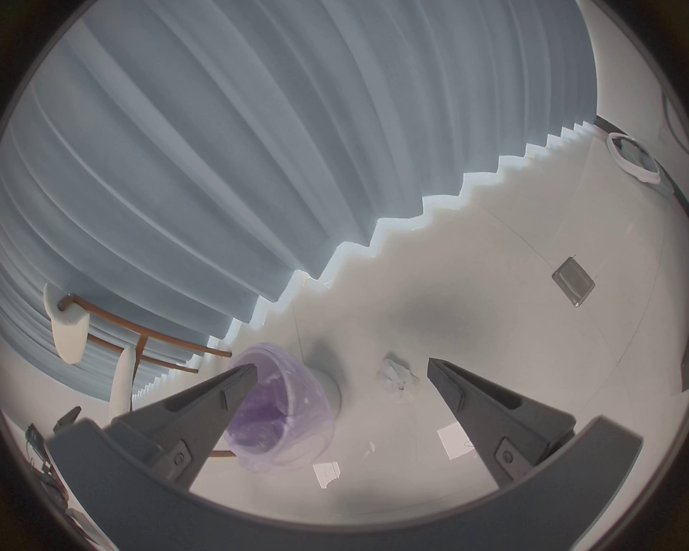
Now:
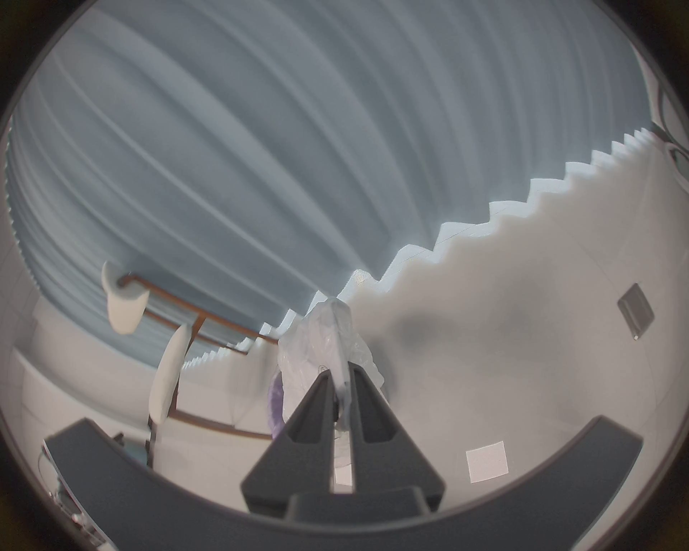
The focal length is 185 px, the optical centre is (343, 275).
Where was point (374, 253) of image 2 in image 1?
[311, 253]
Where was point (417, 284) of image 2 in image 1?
[357, 279]
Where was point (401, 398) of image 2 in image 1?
[353, 391]
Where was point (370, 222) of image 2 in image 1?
[305, 222]
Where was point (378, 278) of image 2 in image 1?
[316, 276]
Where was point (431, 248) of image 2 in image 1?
[366, 243]
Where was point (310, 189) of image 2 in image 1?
[241, 192]
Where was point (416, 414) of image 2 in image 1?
[370, 404]
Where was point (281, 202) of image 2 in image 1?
[213, 206]
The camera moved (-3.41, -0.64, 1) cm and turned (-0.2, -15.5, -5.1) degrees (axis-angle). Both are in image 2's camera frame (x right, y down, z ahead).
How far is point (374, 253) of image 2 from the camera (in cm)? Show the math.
Same point in image 1: (311, 253)
Lens distortion: small
Without the rotation = (311, 253) rotated by (0.2, 15.5, 5.1) degrees = (363, 252)
Parallax in x = 363 − 374 = -11 px
Pixels from centre = 363 − 343 = 20 px
Depth = (focal length × move right − pixels from centre × move ahead) / parallax = (185 × (-3.41) − 20 × 1) / (-11) = (-630.85 − 20) / (-11) = -650.85 / (-11) = 59.2 cm
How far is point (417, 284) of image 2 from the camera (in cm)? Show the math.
Same point in image 1: (357, 279)
Lens distortion: small
Without the rotation = (357, 279) rotated by (0.2, 15.5, 5.1) degrees = (409, 282)
Parallax in x = 409 − 417 = -8 px, too small to triangulate
Depth ≈ 59.2 cm
